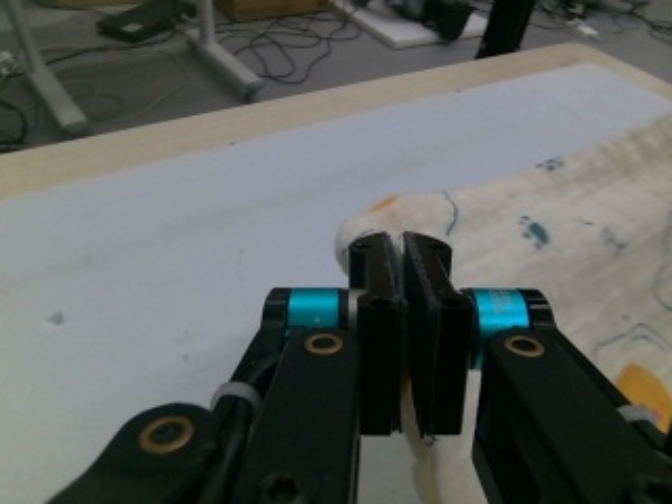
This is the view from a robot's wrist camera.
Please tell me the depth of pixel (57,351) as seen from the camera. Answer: 18.6 centimetres
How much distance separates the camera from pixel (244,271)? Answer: 22.3 centimetres
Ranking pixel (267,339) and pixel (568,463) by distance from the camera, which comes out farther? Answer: pixel (267,339)
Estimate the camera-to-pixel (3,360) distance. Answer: 18.1 centimetres
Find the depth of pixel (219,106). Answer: 158.7 centimetres
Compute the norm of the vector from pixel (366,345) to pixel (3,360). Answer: 17.1 centimetres
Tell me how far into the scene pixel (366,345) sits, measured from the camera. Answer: 7.9 centimetres
